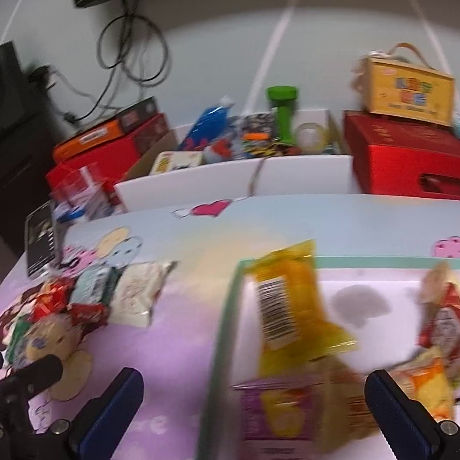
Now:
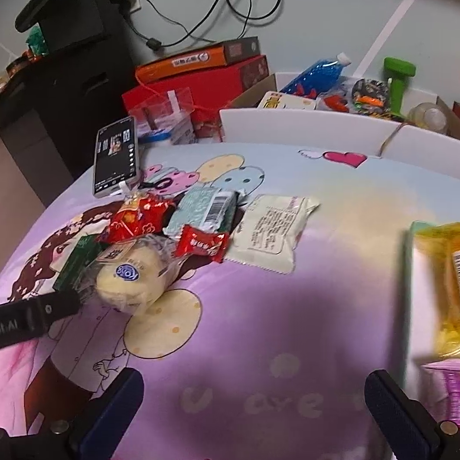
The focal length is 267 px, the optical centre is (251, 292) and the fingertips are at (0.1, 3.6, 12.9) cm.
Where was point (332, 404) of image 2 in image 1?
[174, 423]
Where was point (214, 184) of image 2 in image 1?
[106, 259]
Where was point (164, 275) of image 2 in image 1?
[64, 342]
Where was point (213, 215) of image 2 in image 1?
[96, 290]
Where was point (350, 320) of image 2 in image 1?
[186, 356]
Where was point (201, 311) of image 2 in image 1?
[92, 364]
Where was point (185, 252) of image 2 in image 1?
[79, 322]
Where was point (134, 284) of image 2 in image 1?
[43, 351]
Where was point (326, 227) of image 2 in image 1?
[179, 281]
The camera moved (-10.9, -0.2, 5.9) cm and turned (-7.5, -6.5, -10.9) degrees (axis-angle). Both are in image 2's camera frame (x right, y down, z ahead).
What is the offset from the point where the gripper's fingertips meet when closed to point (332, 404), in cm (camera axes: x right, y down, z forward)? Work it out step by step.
In image 1: (174, 423)
Lens distortion: too large to triangulate
Estimated depth ≈ 15.3 cm
Right of the camera ≈ 5.1 cm
Down from the camera ≈ 7.1 cm
From the fingertips = (right, down, depth) - fingertips = (5.1, 7.1, 15.3) - (0.1, 3.6, 12.9) = (5.0, 3.5, 2.4) cm
Is that point where the fingertips would close? no
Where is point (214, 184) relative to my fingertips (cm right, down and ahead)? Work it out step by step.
In image 1: (106, 259)
Lens distortion: too large to triangulate
Estimated depth ≈ 29.3 cm
Right of the camera ≈ -4.3 cm
Down from the camera ≈ -12.6 cm
From the fingertips = (right, down, depth) - fingertips = (-4.3, -12.6, 29.3) - (0.1, 3.6, 12.9) = (-4.4, -16.2, 16.4) cm
Is that point where the fingertips would close? no
